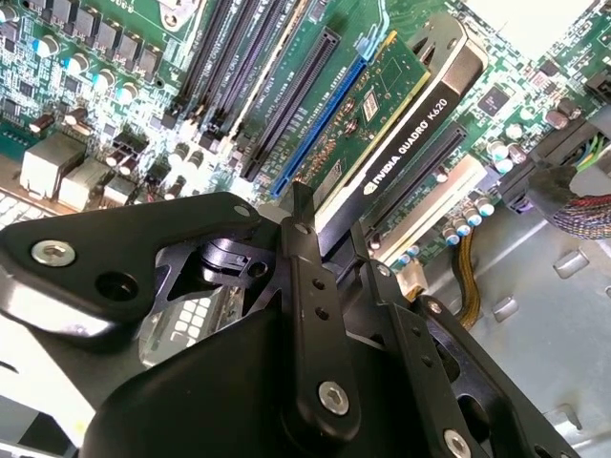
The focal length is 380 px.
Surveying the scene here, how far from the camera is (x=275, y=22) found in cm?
17.5

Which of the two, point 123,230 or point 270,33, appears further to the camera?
point 270,33

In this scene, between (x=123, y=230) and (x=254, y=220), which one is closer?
(x=123, y=230)

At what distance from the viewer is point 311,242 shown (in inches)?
4.48

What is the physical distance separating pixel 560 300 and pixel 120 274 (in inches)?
7.33

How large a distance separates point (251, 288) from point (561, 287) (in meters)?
0.15

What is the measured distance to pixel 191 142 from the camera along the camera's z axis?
21.3cm

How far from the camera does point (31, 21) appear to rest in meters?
0.18

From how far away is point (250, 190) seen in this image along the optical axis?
23.0 cm

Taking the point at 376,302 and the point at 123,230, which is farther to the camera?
the point at 376,302

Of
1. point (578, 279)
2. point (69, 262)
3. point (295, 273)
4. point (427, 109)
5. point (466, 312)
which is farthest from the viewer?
point (466, 312)

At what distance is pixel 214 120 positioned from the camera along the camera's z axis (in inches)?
7.82

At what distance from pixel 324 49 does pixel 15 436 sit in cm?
19.4

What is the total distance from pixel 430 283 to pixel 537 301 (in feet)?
0.25

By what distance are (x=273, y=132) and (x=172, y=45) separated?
0.211 ft

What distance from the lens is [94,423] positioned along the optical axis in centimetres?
5.0

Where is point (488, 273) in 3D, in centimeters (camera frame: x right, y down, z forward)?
(10.6, 2.6, 21.7)

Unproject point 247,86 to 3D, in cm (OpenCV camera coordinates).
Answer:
(-2.9, -7.3, 19.3)

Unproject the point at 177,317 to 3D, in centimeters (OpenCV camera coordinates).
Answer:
(-6.2, 4.3, 18.2)

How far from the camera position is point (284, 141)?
21.0 centimetres

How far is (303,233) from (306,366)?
0.06 metres

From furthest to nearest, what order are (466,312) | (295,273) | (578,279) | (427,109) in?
(466,312) > (578,279) > (427,109) > (295,273)

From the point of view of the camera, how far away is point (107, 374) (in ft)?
0.20
